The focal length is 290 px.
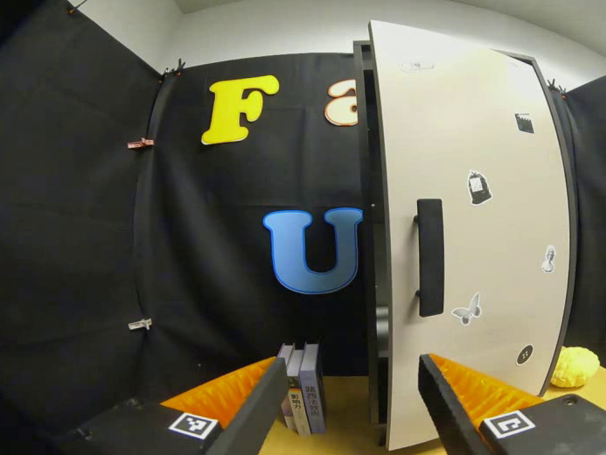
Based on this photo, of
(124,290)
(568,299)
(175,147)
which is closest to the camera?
(568,299)

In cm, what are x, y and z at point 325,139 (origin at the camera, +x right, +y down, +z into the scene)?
(6.7, -33.3, 90.6)

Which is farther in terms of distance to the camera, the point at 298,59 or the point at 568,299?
the point at 298,59

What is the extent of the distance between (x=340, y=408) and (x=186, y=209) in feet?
2.767

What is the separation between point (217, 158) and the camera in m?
0.912

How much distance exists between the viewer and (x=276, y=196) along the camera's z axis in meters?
0.903

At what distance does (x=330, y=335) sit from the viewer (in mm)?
877

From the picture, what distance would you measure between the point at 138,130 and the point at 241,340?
3.002 ft

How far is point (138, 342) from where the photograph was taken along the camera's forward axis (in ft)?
2.451

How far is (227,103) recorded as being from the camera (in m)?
0.915

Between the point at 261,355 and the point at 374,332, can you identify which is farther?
the point at 261,355

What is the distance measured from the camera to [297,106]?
917mm

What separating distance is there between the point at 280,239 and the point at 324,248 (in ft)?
0.473

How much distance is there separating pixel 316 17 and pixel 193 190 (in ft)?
3.277

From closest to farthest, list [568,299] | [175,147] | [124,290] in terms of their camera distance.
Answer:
1. [568,299]
2. [124,290]
3. [175,147]

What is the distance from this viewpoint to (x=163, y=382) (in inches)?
30.77

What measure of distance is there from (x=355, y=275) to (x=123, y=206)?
0.800 metres

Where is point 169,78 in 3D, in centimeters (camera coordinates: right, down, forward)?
(-58.5, -67.1, 90.6)

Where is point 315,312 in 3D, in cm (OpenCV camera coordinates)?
(3.2, 31.5, 89.0)

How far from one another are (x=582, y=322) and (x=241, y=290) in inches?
53.92

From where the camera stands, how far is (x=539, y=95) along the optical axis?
321 millimetres

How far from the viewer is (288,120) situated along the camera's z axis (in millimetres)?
914

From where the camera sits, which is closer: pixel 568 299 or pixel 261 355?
pixel 568 299
